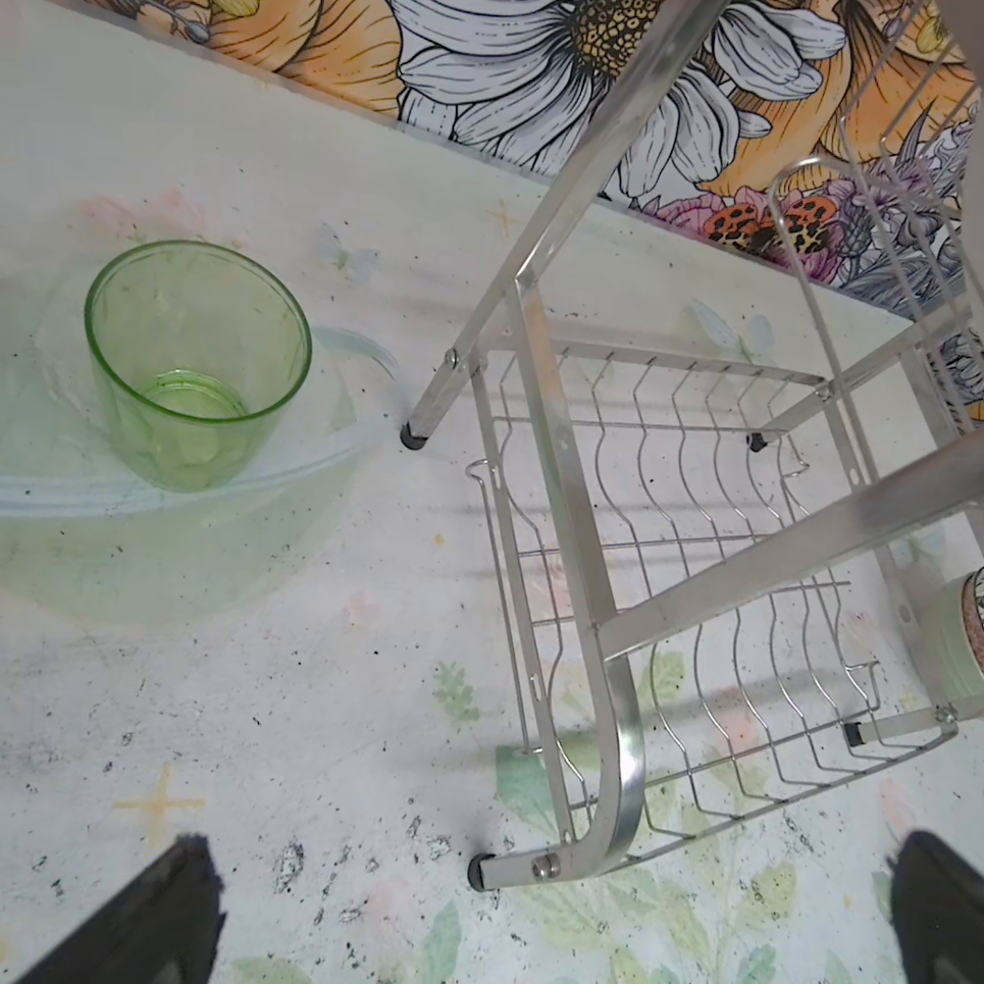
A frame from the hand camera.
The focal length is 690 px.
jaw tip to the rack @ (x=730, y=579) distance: 11.3 cm
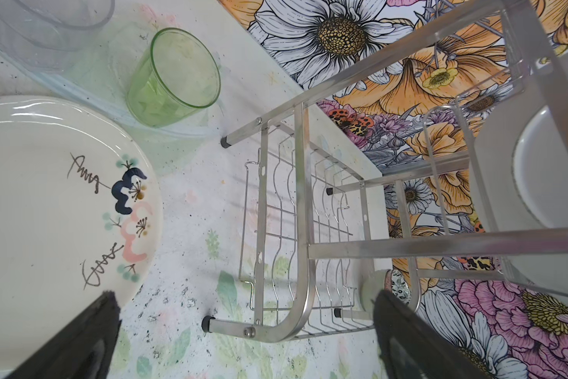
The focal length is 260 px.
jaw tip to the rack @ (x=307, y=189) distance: 17.7 cm
